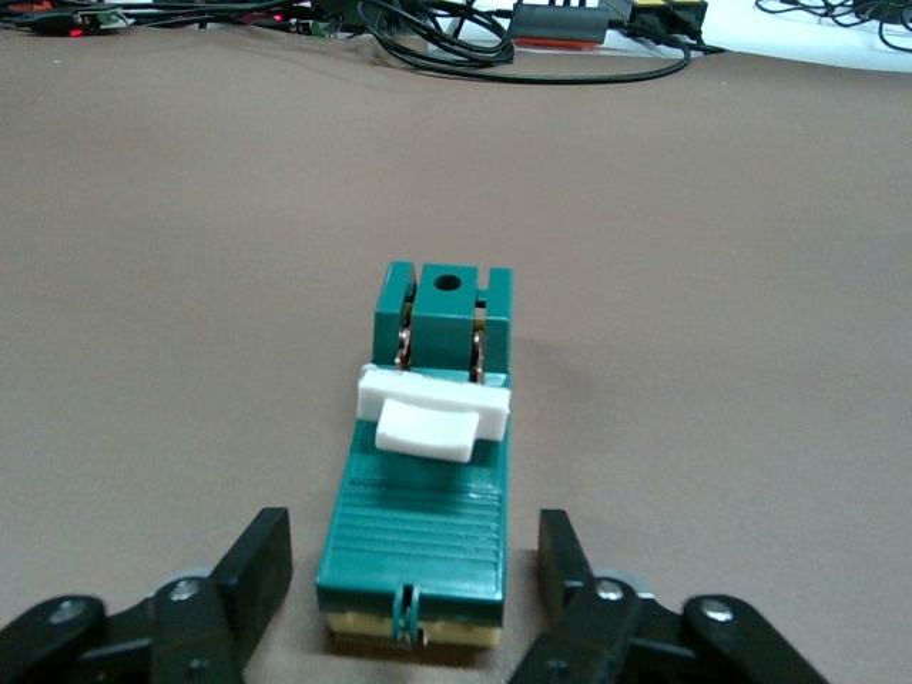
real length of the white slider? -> Roughly 3.7 cm
